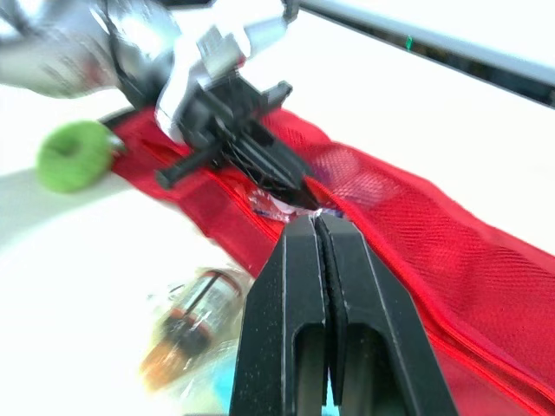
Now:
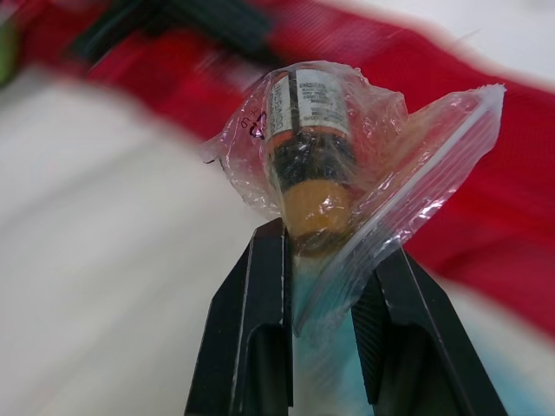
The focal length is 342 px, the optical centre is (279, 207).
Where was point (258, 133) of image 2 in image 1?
hidden
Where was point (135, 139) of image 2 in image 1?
[196, 230]
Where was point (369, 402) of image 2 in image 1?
on the gripper
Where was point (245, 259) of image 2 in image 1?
on the gripper
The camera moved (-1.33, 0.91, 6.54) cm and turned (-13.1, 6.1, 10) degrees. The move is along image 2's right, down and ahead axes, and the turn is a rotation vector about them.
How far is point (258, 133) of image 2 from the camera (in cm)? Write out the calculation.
Match in image 1: hidden, so can't triangulate
Estimated depth: about 10.9 cm
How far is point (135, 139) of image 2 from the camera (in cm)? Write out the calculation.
Match in image 1: (196, 230)
Lens distortion: small
Corrected for the turn = (196, 230) rotated by (13.1, -6.1, -10) degrees = (154, 169)
Parallax in y = 169 - 139 = 30 px
Pixels from centre = 169 - 207 = -38 px
Depth = (focal length * move down - pixels from centre * move ahead) / parallax = (342 * 0.91 - (-38) * 6.54) / 30 = (311.22 - (-248.52)) / 30 = 559.74 / 30 = 18.7 cm
